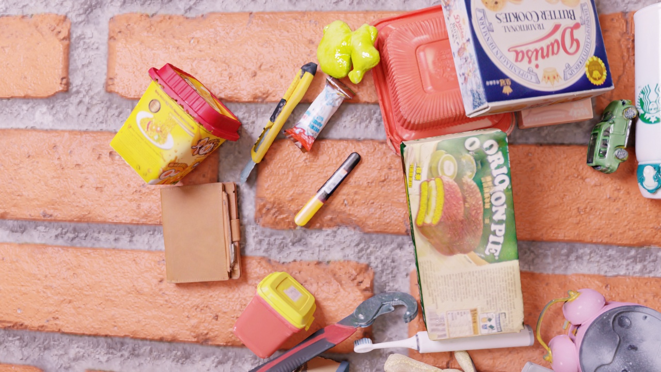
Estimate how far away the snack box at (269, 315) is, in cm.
59.5
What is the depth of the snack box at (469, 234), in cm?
56.1
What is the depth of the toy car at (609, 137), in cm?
57.5
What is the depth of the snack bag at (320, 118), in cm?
62.2
